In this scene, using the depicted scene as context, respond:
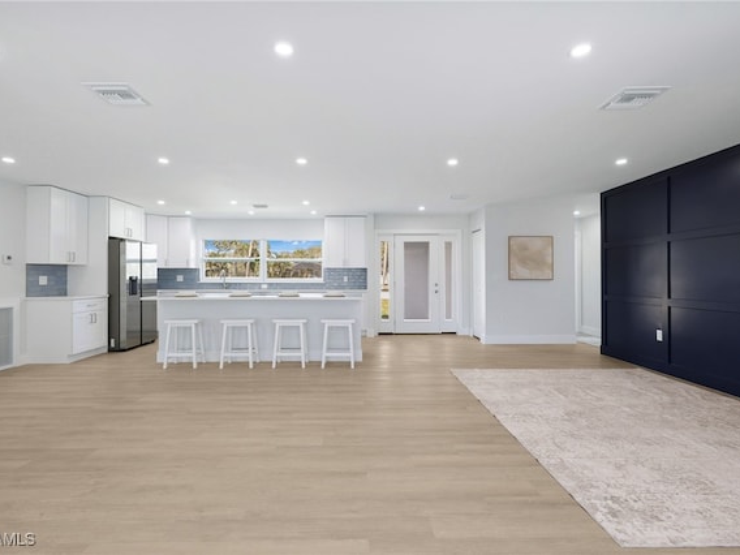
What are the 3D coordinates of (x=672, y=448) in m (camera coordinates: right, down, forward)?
(2.09, 1.18, 2.91)

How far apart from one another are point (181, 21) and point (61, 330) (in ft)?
18.0

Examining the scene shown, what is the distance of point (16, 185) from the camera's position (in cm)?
569

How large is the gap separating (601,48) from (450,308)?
6.86 metres

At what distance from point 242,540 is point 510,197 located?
21.0 ft

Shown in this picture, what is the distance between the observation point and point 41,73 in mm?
2623

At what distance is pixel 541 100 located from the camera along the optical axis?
122 inches

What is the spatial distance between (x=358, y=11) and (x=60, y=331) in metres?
6.16

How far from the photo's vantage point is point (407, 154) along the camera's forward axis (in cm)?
439

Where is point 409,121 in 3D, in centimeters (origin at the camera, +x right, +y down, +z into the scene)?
(33, -129, 346)

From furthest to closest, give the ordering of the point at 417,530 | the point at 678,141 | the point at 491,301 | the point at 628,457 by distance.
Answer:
1. the point at 491,301
2. the point at 678,141
3. the point at 628,457
4. the point at 417,530

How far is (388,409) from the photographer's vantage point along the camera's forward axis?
12.3 ft

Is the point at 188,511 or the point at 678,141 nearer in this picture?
the point at 188,511

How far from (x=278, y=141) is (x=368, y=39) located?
6.22 feet

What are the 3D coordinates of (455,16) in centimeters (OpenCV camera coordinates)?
(42, -130, 208)

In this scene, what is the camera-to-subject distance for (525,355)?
6.51 metres

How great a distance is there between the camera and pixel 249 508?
2125 mm

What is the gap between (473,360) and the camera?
6.10 meters

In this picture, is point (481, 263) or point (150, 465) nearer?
point (150, 465)

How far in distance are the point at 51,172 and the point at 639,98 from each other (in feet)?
20.7

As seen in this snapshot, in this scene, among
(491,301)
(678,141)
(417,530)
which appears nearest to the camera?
(417,530)

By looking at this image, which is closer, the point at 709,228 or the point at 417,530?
the point at 417,530

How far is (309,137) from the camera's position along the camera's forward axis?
384cm
